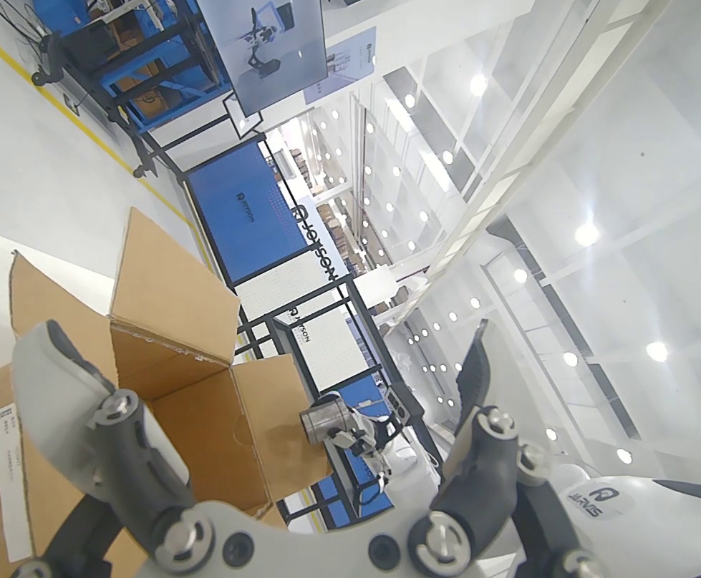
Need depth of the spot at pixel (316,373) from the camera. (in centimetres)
336.7
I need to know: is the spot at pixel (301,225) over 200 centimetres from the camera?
yes
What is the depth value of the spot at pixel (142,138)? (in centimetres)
287.8
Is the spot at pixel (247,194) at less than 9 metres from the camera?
yes
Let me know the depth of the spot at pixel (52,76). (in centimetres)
174.5
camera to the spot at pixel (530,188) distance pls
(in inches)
218.1
